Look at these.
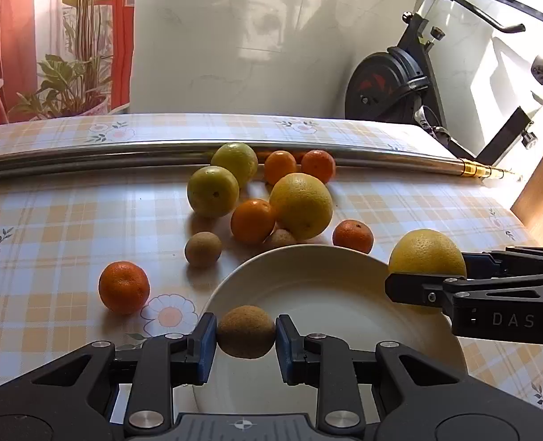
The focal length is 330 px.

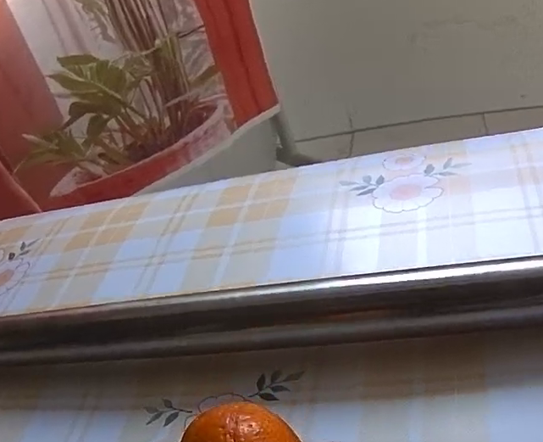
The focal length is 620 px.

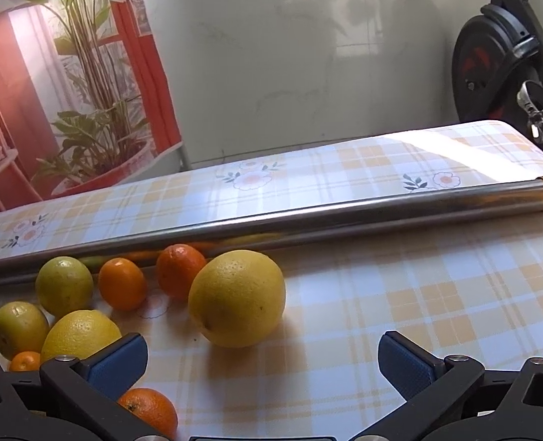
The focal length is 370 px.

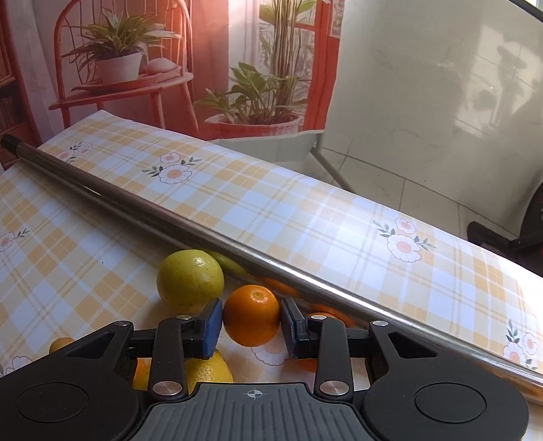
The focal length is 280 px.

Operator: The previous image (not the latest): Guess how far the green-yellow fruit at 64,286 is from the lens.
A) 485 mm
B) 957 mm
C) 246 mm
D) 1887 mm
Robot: C
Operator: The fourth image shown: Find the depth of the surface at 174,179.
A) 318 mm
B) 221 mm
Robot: A
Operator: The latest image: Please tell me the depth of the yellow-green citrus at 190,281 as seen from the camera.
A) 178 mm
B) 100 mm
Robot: A
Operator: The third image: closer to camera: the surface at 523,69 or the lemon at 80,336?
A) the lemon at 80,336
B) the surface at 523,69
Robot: A
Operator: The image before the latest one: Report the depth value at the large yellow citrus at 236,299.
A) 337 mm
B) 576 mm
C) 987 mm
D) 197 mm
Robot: D
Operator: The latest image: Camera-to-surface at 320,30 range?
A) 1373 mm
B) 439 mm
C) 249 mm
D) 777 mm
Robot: D
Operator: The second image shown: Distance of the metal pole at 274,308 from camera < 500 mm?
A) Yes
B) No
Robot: A
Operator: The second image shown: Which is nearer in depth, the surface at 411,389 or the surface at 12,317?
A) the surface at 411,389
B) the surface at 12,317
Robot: A
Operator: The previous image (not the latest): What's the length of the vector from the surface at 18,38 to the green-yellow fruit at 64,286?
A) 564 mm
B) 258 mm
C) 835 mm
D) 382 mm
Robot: C
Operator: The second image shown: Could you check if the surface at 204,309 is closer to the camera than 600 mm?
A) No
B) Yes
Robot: B
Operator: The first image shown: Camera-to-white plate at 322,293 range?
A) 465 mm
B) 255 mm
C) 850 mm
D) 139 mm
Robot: B
